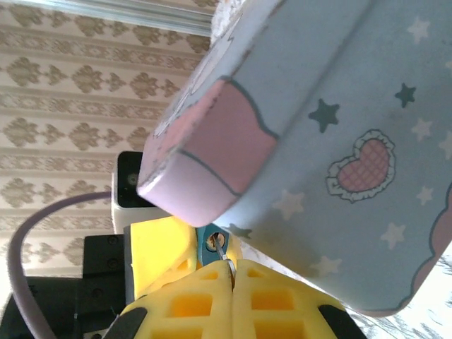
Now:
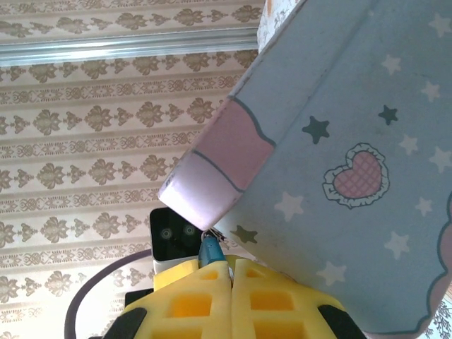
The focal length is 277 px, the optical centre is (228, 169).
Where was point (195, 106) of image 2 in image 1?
[139, 81]
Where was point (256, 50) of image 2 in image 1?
[208, 37]
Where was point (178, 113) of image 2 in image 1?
[120, 84]
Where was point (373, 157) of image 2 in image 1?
moved
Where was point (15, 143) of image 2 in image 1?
out of view
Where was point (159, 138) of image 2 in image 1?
[94, 107]
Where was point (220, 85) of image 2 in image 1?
[168, 65]
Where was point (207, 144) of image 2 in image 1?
moved
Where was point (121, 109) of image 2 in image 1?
[54, 68]
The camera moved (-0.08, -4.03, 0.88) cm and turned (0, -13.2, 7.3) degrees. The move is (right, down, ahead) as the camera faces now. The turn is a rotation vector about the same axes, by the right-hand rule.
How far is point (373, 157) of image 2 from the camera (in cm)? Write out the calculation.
In image 1: it moved, so can't triangulate
Depth by eye ≈ 7.0 cm
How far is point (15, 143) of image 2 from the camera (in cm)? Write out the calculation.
In image 1: out of view, so can't triangulate
Depth by eye ≈ 71.7 cm
